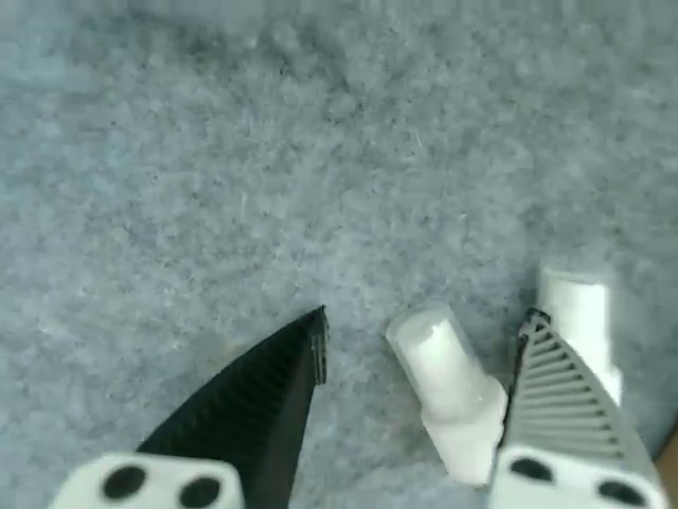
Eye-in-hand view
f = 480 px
What distance separates pixel (39, 400) from the camera? Use a full sentence.
Answer: The camera depth at pixel (39, 400) is 128 millimetres.
How far do you reckon pixel (56, 63) is from pixel (39, 400)? Use a full sentence.
Answer: Measured in 3D, the distance from pixel (56, 63) to pixel (39, 400) is 86 millimetres.
What's the depth of pixel (645, 212) in this frame? Use a full sentence.
Answer: The range from the camera to pixel (645, 212) is 123 millimetres.
Give me the depth of pixel (376, 74). Use a full sentence.
Answer: Pixel (376, 74) lies at roughly 114 millimetres from the camera.
Distance, pixel (645, 212) to pixel (376, 74)? Use a full sentence.
Answer: The distance of pixel (645, 212) from pixel (376, 74) is about 77 millimetres.
